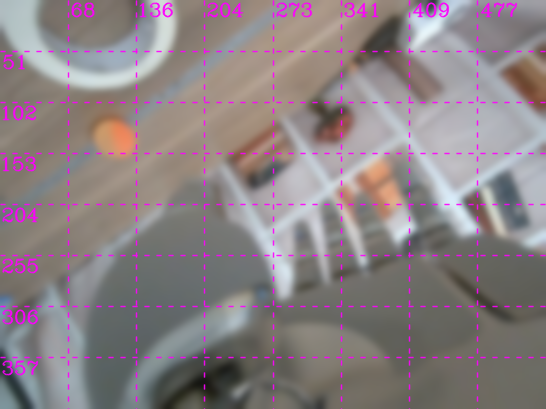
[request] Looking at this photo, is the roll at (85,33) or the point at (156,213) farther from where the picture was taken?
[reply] The point at (156,213)
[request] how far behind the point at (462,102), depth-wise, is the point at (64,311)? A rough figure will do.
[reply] 7 inches
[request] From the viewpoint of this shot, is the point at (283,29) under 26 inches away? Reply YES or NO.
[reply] YES
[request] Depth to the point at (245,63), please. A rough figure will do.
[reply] 15 inches
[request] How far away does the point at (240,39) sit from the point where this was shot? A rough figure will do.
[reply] 13 inches
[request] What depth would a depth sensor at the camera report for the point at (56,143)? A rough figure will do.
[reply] 12 inches
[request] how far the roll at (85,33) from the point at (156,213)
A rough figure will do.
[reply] 16 inches
